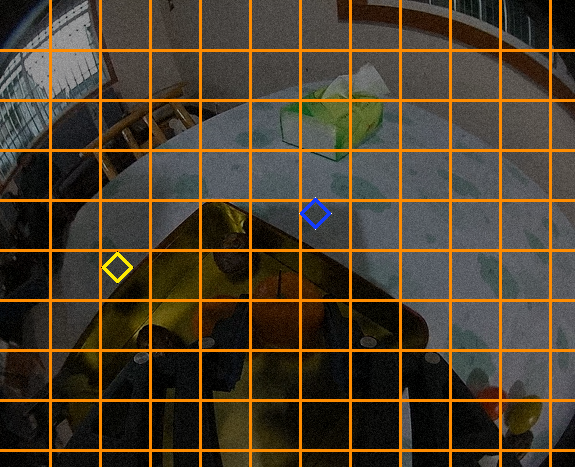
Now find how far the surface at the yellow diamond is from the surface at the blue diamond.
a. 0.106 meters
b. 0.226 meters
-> b
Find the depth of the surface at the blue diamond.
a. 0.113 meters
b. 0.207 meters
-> b
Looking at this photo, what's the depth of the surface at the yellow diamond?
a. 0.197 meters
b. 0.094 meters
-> a
